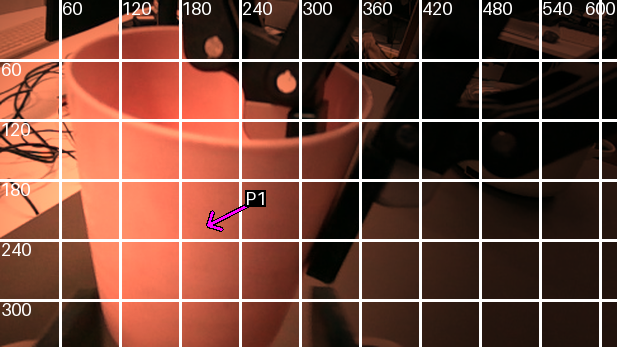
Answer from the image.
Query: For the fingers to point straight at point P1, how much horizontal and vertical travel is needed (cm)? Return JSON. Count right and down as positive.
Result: {"right_cm": 0.4, "down_cm": -4.7}
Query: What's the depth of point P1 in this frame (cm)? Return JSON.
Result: {"answer_cm": 11.7}
